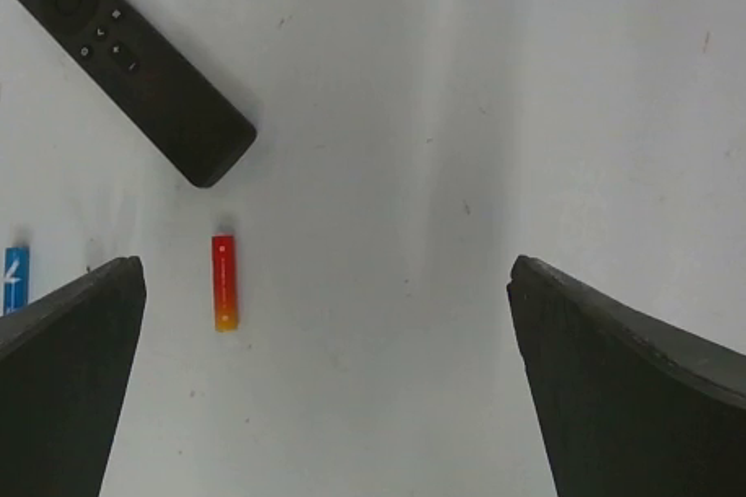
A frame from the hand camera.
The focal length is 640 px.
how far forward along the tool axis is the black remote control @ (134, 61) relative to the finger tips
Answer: Depth-wise, along the approach, the black remote control @ (134, 61) lies in front of the fingers by 15.9 centimetres.
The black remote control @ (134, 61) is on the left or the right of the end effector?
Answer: From the hand's current position, the black remote control @ (134, 61) is to the left.
